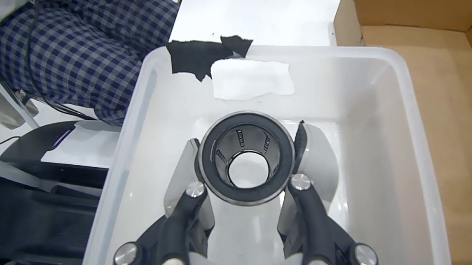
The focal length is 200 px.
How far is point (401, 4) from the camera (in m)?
0.24
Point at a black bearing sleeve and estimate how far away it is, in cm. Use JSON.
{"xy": [247, 159], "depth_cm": 21.7}
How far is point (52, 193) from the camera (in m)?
0.47
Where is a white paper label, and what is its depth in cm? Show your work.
Pixel: (253, 80)
Edges: (212, 82), (290, 75)
Span in pixels = √((290 - 212)² + (82 - 75)²) = 78 px
True span ≈ 7.0 cm
Depth = focal length · true span / span in pixels = 200 · 7.0 / 78 = 17.9 cm
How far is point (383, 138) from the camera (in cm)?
14.5
